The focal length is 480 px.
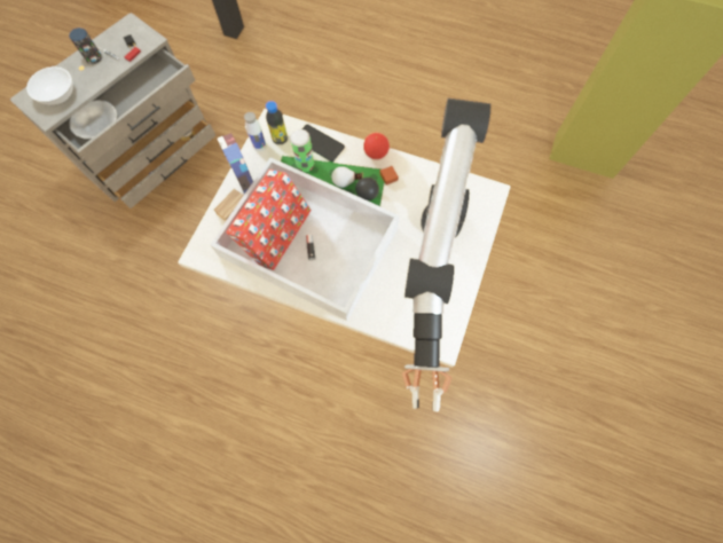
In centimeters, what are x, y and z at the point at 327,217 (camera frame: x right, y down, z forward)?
(-9.7, -15.4, 134.9)

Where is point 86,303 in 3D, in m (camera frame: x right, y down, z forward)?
(-1.198, 0.136, 2.094)

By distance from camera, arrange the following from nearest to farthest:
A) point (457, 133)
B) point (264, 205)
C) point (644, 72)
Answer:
1. point (457, 133)
2. point (264, 205)
3. point (644, 72)

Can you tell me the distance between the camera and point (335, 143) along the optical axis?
4.697 ft

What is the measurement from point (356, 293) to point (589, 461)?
1290 mm

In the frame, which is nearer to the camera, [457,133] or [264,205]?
[457,133]

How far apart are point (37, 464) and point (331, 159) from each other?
1645mm

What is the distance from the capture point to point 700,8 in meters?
1.483

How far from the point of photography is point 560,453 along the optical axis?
6.081ft

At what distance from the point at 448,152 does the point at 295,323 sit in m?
1.200

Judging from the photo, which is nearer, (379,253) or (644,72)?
(379,253)

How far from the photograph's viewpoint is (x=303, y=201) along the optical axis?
129.3 centimetres

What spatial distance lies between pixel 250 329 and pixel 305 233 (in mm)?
855

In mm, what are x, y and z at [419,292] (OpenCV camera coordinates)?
(123, 44, 1012)

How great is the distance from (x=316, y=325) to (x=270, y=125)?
3.101ft

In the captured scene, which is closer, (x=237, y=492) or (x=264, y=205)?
(x=264, y=205)

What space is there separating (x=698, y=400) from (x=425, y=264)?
160.1 cm

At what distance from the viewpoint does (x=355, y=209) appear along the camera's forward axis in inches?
52.59

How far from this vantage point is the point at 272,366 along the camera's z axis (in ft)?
6.517

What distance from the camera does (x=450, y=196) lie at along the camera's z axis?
103.9 cm

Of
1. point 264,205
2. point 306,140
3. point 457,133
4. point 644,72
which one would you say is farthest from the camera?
point 644,72

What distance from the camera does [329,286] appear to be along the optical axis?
1274mm

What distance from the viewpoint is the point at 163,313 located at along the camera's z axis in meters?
2.073
